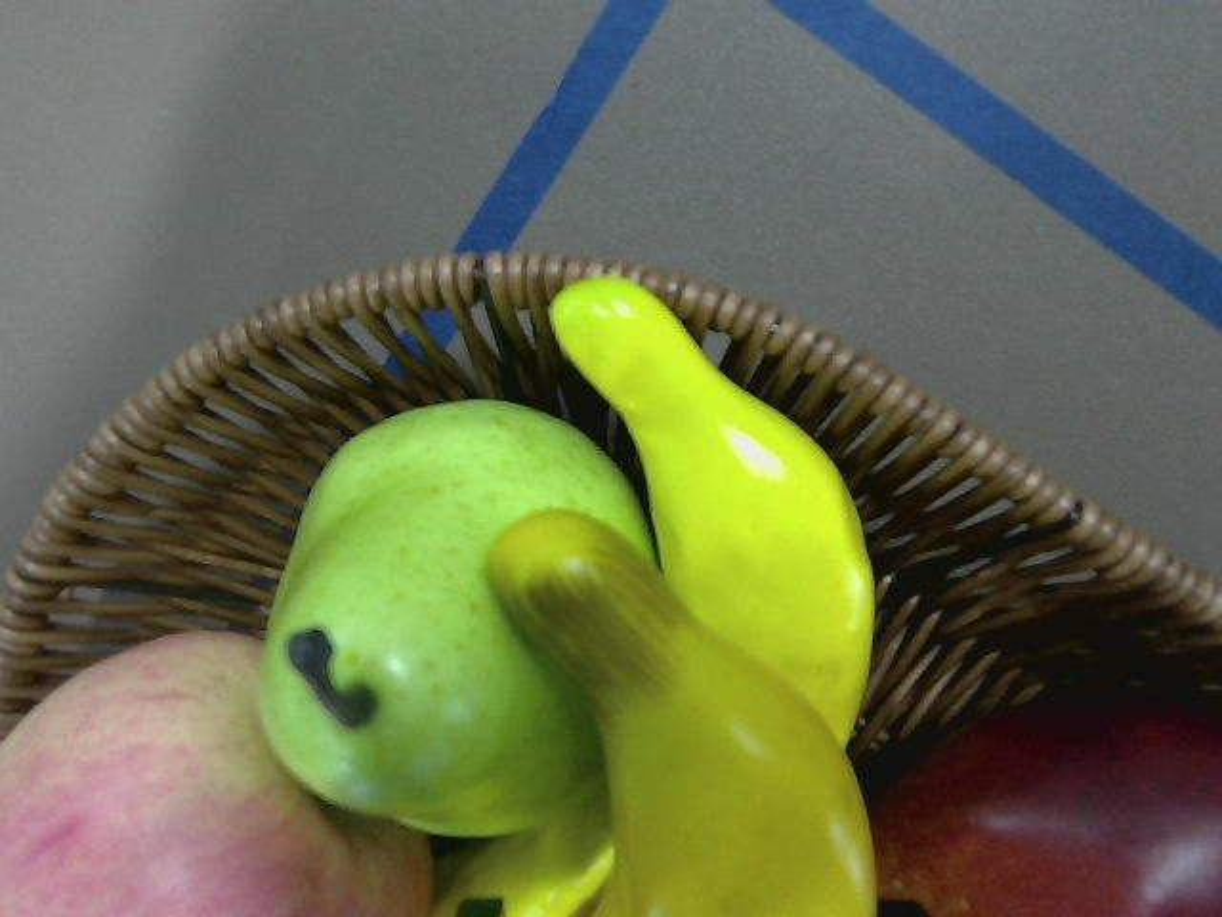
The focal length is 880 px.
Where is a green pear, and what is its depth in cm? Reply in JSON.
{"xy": [409, 705], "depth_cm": 10.9}
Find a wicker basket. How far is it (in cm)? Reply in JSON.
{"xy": [1020, 593], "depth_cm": 16.3}
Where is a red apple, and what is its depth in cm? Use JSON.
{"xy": [149, 803], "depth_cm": 13.4}
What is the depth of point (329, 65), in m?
0.18
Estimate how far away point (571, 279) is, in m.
0.14
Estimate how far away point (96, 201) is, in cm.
19.4
